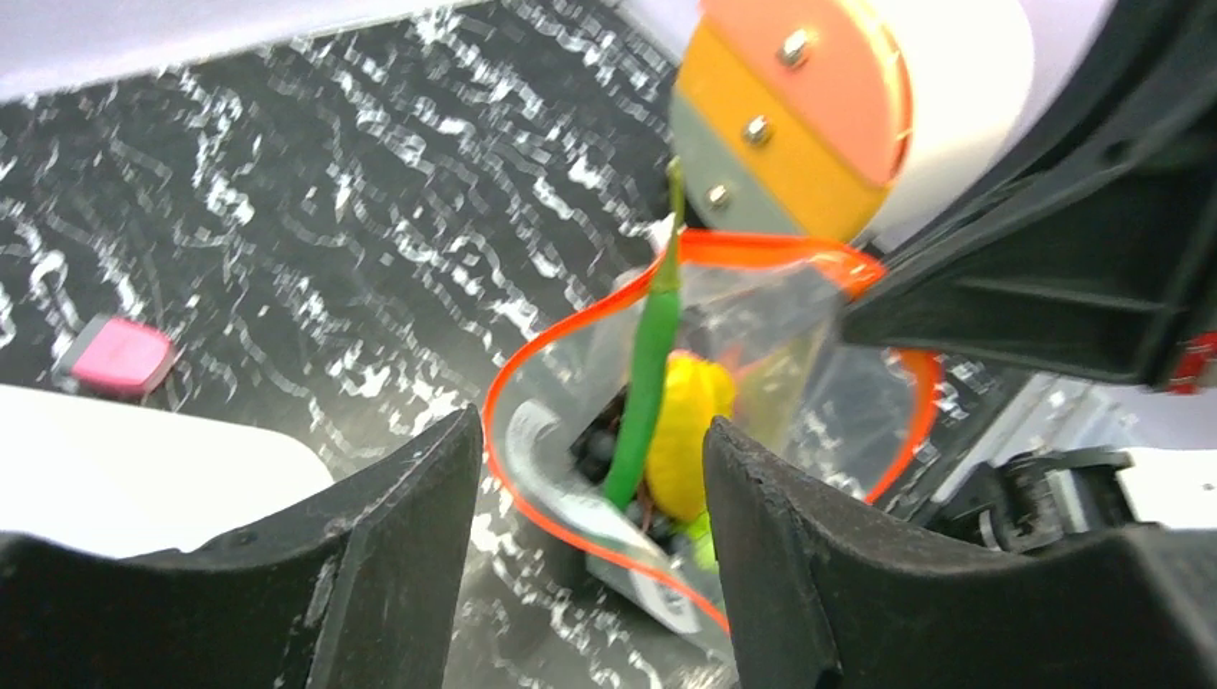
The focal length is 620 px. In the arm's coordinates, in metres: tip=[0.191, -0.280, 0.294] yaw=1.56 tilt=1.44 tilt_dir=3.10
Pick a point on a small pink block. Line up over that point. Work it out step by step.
Small pink block: pixel (119, 358)
Going straight down, the gripper lands at: (484, 617)
Error right in the picture ≈ -0.252 m
Error up in the picture ≈ 0.140 m
Picture right, in the arm's axes = (cos(yaw), sin(yaw)) = (cos(1.56), sin(1.56)) = (0.011, 1.000)
Picture up, in the arm's axes = (-sin(yaw), cos(yaw)) = (-1.000, 0.011)
Move = error right · picture right + error up · picture up = -0.252 · (0.011, 1.000) + 0.140 · (-1.000, 0.011) = (-0.143, -0.250) m
New position = tip + move = (0.191, -0.280) + (-0.143, -0.250) = (0.048, -0.530) m
Distance to move = √((-0.143)² + (-0.250)²) = 0.288 m
Already lined up (within 0.02 m)? 0.288 ≥ 0.02, so no
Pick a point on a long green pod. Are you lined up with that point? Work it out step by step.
Long green pod: pixel (660, 309)
Going straight down, the gripper lands at: (484, 617)
Error right in the picture ≈ 0.033 m
Error up in the picture ≈ 0.065 m
Picture right, in the arm's axes = (cos(yaw), sin(yaw)) = (cos(1.56), sin(1.56)) = (0.011, 1.000)
Picture up, in the arm's axes = (-sin(yaw), cos(yaw)) = (-1.000, 0.011)
Move = error right · picture right + error up · picture up = 0.033 · (0.011, 1.000) + 0.065 · (-1.000, 0.011) = (-0.065, 0.034) m
New position = tip + move = (0.191, -0.280) + (-0.065, 0.034) = (0.126, -0.246) m
Distance to move = √((-0.065)² + 0.034²) = 0.073 m
Lined up (within 0.02 m)? 0.073 ≥ 0.02, so no
